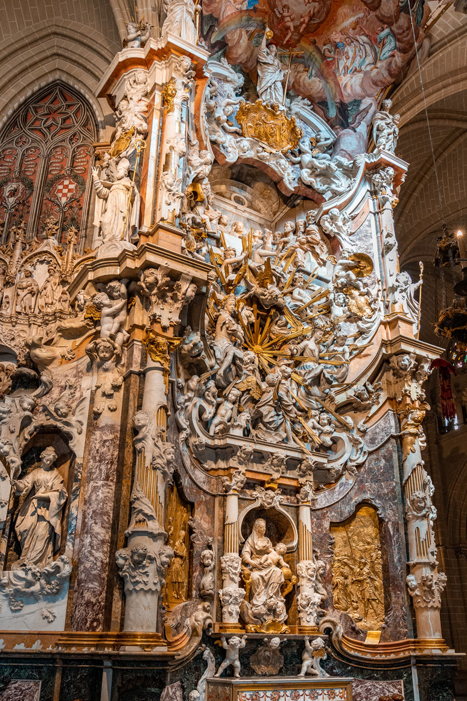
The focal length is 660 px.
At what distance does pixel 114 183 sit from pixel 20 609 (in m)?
5.75

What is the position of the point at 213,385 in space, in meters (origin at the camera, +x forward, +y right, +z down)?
(9.76, -0.29, 0.52)

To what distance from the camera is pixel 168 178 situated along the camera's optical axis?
364 inches

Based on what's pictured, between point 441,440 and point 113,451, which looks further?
point 441,440

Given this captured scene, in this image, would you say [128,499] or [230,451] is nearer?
[128,499]

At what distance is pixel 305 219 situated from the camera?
42.3 feet

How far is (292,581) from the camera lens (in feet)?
31.5

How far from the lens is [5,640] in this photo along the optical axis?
286 inches

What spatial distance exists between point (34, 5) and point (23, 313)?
20.3 feet

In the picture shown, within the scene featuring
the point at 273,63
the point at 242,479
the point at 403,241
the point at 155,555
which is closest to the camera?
the point at 155,555

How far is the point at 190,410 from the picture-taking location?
369 inches

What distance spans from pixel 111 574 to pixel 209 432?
2845mm

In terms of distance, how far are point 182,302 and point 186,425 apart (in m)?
1.81

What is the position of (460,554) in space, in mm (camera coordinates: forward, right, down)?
(21391, 7527, 6748)

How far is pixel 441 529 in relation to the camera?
21924 millimetres

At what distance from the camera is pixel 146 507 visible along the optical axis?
286 inches

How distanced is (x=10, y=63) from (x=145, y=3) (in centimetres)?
278

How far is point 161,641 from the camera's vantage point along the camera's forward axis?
6.97m

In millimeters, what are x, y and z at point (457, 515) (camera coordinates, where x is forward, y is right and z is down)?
(21953, 7583, 5599)

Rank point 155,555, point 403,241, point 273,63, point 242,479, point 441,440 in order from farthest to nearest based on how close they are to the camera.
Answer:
point 441,440 > point 403,241 > point 273,63 > point 242,479 > point 155,555

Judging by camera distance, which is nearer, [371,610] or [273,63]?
[371,610]

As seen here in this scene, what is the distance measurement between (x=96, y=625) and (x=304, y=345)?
5.91 meters

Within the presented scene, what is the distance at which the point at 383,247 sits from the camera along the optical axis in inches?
509
